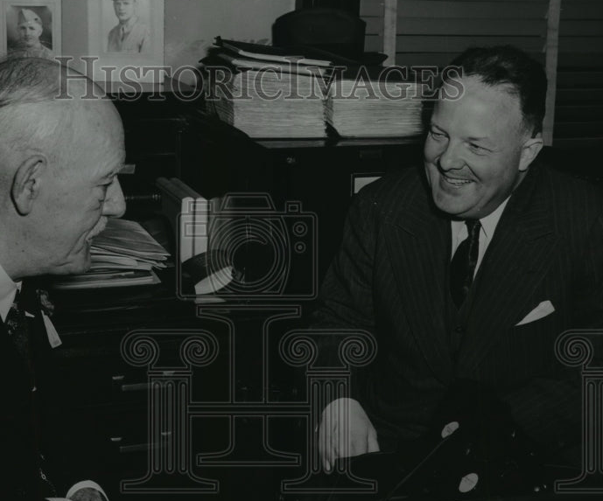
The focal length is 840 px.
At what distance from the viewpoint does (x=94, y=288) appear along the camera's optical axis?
228 cm

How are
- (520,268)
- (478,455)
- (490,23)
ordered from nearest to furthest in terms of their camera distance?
(478,455), (520,268), (490,23)

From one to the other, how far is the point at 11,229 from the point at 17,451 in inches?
18.0

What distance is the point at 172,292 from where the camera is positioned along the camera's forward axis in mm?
2323

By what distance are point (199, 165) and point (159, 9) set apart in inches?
18.4

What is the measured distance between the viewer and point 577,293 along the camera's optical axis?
7.07 feet

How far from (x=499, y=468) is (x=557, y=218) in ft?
2.50

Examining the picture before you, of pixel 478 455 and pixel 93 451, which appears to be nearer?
pixel 478 455

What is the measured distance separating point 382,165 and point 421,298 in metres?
0.39

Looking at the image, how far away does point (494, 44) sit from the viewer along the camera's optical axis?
2.80m

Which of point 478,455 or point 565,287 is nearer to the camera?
point 478,455

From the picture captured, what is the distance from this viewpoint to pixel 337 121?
229 centimetres

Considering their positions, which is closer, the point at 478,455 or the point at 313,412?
the point at 478,455

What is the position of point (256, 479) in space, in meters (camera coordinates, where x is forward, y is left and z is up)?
(2.42, 0.13, -0.67)

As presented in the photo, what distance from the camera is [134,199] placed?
2602 mm

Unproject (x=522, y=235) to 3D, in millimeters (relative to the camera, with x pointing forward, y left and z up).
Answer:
(2122, -549, 36)

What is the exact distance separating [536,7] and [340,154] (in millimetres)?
1044

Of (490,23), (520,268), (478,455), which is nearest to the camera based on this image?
(478,455)

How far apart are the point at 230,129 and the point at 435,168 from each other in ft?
1.90

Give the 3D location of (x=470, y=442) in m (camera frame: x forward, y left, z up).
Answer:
(1.71, -0.34, -0.39)

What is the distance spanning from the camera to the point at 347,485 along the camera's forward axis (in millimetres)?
1781

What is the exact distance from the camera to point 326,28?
2448 millimetres

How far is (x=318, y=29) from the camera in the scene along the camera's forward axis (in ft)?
8.05
